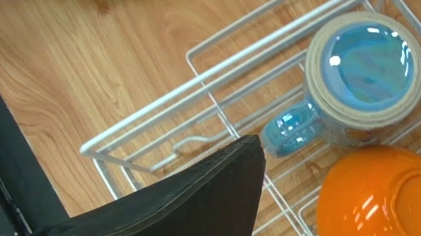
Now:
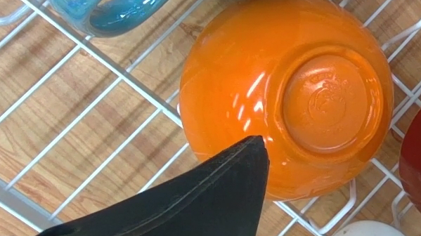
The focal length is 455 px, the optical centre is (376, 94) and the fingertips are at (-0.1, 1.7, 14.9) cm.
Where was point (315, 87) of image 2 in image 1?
[415, 195]
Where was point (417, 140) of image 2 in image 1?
out of view
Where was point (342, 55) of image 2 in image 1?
out of view
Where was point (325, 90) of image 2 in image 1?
[420, 198]
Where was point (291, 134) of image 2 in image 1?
[400, 222]
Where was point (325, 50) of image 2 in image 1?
out of view
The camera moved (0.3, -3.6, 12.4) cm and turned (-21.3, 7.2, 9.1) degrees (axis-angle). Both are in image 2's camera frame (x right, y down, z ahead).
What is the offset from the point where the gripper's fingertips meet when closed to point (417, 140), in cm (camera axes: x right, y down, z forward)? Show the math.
Same point in image 1: out of view, so can't triangulate
Depth: about 24.6 cm
Right of the camera = (x - centre x) * depth / focal length = (417 - 376) * 24.6 / 455 = 2.2 cm
Down from the camera = (y - centre y) * depth / focal length = (140 - 94) * 24.6 / 455 = 2.5 cm
Offset = (right, down, depth) - fingertips = (2.2, 2.5, 24.6) - (-0.1, 1.7, 14.9) = (2.3, 0.8, 9.7) cm
Between the fingers? no
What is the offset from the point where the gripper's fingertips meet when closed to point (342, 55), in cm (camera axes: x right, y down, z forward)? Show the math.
Same point in image 1: out of view, so can't triangulate
Depth: about 21.0 cm
Right of the camera = (x - centre x) * depth / focal length = (342 - 376) * 21.0 / 455 = -1.6 cm
Down from the camera = (y - centre y) * depth / focal length = (55 - 94) * 21.0 / 455 = -1.8 cm
Offset = (right, down, depth) - fingertips = (-1.6, -1.8, 21.0) - (-0.1, 1.7, 14.9) = (-1.5, -3.5, 6.1) cm
Between the fingers? no
